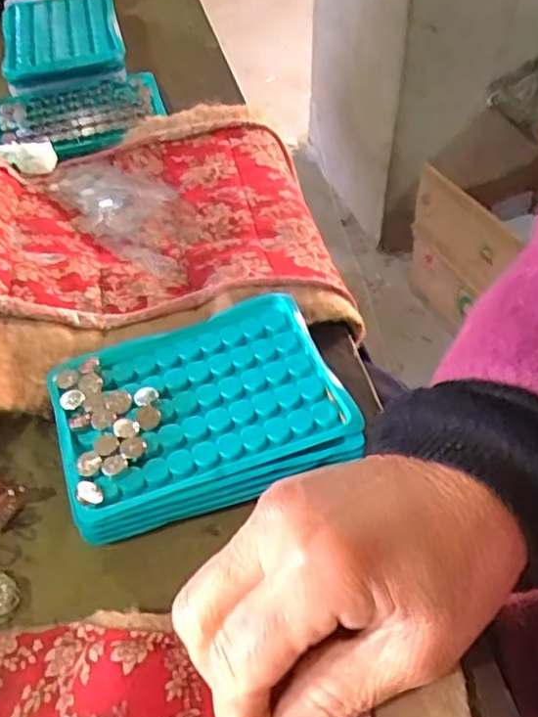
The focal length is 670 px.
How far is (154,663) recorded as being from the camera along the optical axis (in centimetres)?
24.3

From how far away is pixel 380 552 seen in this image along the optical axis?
0.649 feet

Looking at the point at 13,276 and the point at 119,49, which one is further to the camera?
the point at 119,49

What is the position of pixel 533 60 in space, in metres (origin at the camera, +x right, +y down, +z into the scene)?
(0.458, -0.515, 1.235)

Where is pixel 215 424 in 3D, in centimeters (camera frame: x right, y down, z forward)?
(-2.5, 3.0, 30.6)

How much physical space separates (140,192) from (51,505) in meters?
0.233

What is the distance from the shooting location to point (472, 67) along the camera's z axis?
120.9 centimetres

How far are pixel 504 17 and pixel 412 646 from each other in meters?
1.225

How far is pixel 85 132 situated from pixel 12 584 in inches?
14.00

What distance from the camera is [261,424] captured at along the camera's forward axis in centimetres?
30.5

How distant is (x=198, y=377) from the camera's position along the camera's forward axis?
325 mm

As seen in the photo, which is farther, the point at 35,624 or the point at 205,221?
the point at 205,221

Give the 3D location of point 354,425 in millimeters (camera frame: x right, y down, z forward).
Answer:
(38, 30, 298)

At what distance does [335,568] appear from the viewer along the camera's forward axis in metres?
0.194

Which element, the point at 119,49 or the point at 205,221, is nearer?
the point at 205,221

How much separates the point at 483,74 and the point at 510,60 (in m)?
0.051

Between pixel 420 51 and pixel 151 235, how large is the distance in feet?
3.041

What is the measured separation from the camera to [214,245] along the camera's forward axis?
16.33 inches

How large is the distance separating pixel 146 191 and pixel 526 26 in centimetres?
101.1

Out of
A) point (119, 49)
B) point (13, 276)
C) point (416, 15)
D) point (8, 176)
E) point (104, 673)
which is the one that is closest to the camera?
point (104, 673)

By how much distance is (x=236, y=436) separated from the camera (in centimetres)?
30.1

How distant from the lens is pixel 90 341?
1.173ft

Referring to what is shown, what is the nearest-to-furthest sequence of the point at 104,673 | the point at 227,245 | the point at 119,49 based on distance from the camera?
the point at 104,673
the point at 227,245
the point at 119,49
